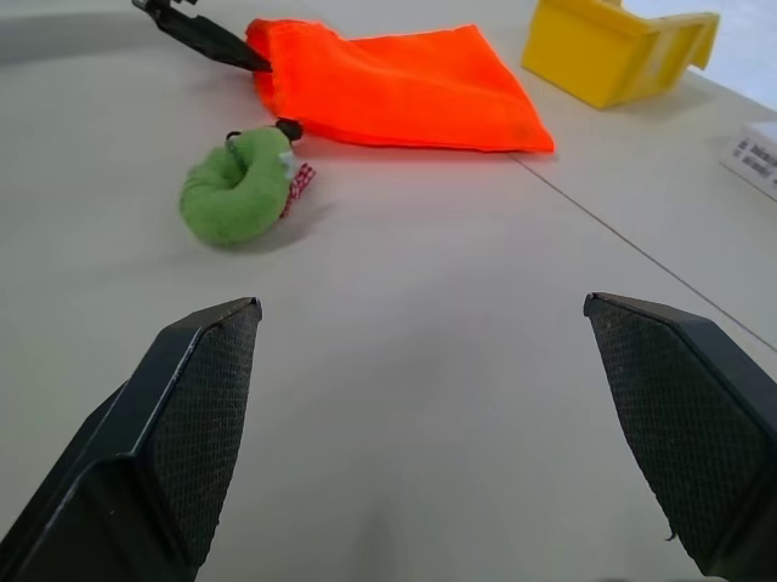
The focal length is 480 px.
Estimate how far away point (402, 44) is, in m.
0.388
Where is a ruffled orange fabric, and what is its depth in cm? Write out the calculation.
Position in the image: (430, 90)
Endpoints: (255, 81), (523, 89)
Size in the image = √((523 - 255)² + (89 - 81)²) = 268 px
True size ≈ 19.5 cm
Depth = focal length × true size / size in the image = 480 × 19.5 / 268 = 34.9 cm
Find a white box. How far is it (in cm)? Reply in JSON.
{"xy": [750, 152], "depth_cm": 38.1}
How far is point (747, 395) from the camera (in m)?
0.060
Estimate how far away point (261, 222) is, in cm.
22.1
